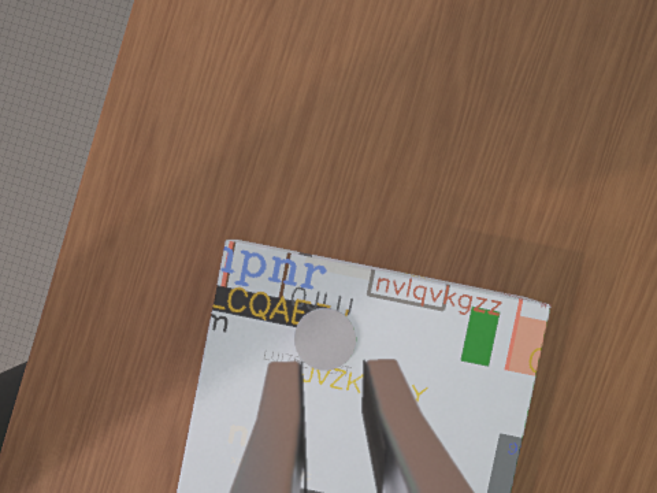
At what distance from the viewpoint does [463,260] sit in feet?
0.799

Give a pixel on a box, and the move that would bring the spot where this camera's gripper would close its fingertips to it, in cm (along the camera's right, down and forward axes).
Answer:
(390,315), offset (2.4, -1.0, 7.0)

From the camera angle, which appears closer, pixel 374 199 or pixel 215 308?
pixel 215 308

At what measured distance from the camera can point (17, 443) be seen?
0.785ft

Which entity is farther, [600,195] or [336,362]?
[600,195]

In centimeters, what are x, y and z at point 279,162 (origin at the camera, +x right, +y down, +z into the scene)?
(-2.3, -3.9, 24.0)

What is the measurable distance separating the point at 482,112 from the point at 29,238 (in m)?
1.002

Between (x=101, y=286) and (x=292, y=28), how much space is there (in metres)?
0.148

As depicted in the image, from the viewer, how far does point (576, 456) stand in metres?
0.247

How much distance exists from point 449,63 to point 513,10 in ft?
0.121

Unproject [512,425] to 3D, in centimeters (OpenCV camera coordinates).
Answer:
(7.4, 7.2, 21.7)

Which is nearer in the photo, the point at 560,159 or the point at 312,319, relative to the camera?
the point at 312,319

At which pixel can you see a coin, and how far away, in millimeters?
(325, 338), 211 millimeters

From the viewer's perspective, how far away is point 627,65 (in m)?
0.244

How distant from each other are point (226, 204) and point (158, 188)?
1.29 inches

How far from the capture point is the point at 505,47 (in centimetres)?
24.2

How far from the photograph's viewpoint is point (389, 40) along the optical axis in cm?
24.0

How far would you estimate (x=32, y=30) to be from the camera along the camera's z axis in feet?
3.237

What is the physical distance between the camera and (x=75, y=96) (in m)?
0.992
